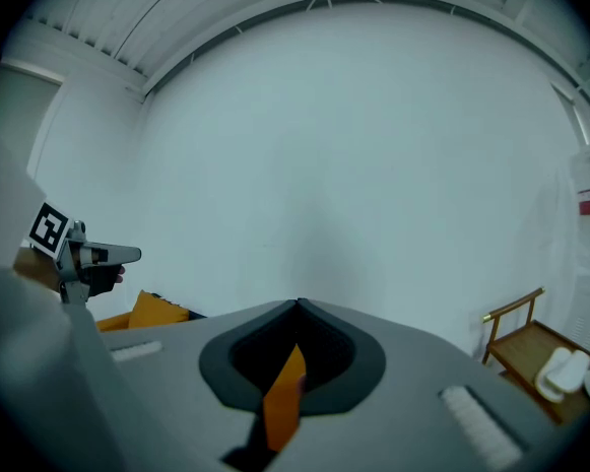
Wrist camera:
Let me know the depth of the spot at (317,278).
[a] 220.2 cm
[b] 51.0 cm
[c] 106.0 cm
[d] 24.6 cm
b
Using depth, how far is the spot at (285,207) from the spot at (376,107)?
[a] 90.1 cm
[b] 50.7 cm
b
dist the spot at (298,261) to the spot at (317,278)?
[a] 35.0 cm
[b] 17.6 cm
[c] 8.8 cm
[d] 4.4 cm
c
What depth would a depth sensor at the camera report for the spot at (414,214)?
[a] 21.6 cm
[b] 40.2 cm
b
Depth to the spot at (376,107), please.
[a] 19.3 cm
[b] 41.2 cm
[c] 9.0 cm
b
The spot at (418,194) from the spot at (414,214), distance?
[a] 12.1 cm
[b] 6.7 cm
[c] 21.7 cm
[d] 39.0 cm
b
